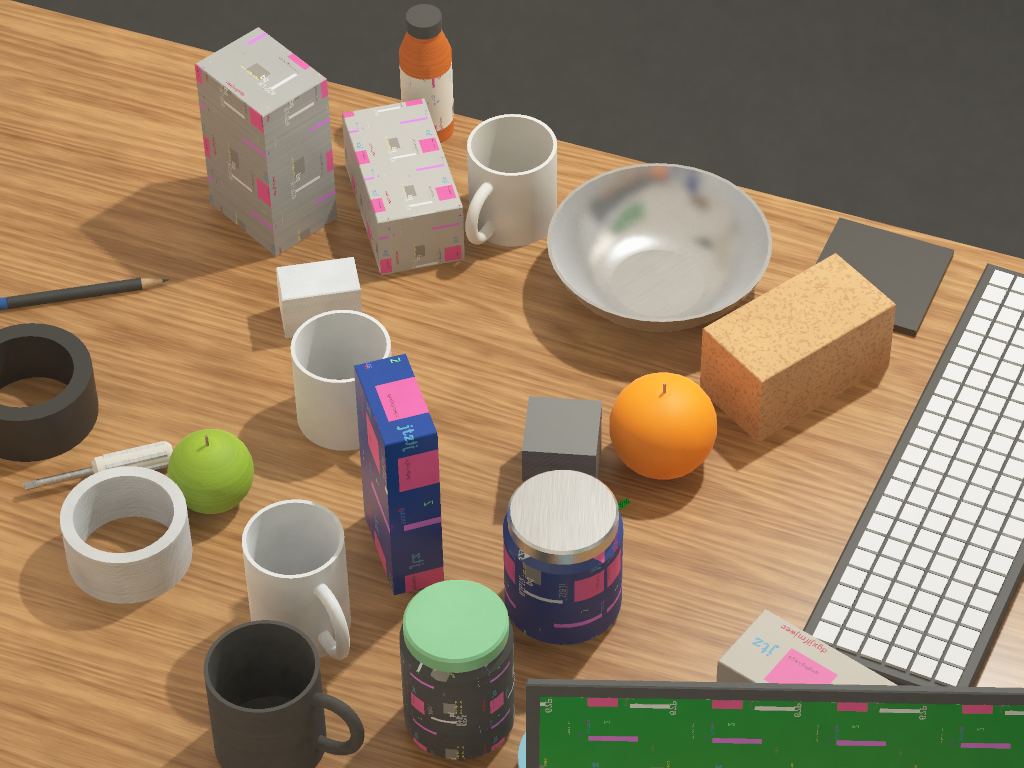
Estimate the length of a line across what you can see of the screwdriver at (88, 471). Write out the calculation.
Real size ≈ 11.6 cm
Edge pixels: (24, 486), (171, 452)
Size in the image = √((171 - 24)² + (486 - 452)²) = 151 px
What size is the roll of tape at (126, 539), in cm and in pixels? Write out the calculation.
Real size ≈ 10.6 cm
Edge pixels: (115, 468), (137, 602)
Size in the image = √((137 - 115)² + (602 - 468)²) = 136 px
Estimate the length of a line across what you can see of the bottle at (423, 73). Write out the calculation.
Real size ≈ 4.3 cm
Edge pixels: (400, 74), (451, 72)
Size in the image = √((451 - 400)² + (74 - 72)²) = 51 px
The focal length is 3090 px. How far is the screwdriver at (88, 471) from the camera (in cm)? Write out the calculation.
Depth = focal length · real size / size in the image = 3090 · 11.6 / 151 = 237.4 cm
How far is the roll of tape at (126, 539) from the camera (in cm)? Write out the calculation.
Depth = focal length · real size / size in the image = 3090 · 10.6 / 136 = 240.8 cm
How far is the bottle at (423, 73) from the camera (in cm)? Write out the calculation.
Depth = focal length · real size / size in the image = 3090 · 4.3 / 51 = 260.5 cm
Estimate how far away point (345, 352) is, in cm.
244.5
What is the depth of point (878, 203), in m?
3.475
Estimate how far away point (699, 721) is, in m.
2.013
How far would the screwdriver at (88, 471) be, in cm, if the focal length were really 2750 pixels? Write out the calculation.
Depth = focal length · real size / size in the image = 2750 · 11.6 / 151 = 211.3 cm
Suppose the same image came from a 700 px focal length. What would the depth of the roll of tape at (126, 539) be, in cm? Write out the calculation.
Depth = focal length · real size / size in the image = 700 · 10.6 / 136 = 54.6 cm
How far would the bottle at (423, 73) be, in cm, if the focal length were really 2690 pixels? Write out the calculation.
Depth = focal length · real size / size in the image = 2690 · 4.3 / 51 = 226.8 cm
